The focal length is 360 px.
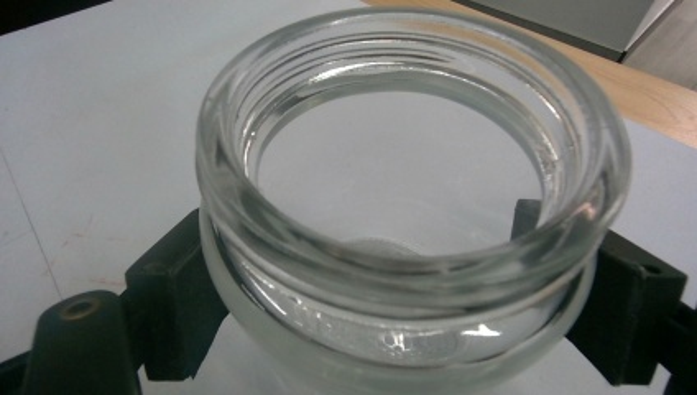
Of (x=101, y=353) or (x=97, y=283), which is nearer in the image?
(x=101, y=353)

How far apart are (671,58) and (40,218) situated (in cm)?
174.8

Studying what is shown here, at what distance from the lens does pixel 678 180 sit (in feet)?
0.61

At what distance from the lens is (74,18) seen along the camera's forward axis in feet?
1.05

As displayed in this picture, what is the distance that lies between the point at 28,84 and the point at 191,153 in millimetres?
158

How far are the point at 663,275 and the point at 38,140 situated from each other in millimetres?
301

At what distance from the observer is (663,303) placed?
0.07 metres

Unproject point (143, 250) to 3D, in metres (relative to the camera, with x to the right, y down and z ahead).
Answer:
(-0.098, 0.026, 0.171)

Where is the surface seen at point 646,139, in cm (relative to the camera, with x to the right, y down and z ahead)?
(17.3, -3.4, 20.5)

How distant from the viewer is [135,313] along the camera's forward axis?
6.7 centimetres

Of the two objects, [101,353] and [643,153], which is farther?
[643,153]

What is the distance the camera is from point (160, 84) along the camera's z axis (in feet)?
0.84

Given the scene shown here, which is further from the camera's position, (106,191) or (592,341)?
(106,191)

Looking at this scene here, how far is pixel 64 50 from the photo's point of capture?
0.29 metres

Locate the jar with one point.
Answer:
(411, 204)

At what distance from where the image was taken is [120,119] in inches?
9.18

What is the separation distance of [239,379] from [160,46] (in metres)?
0.27

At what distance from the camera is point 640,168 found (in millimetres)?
192
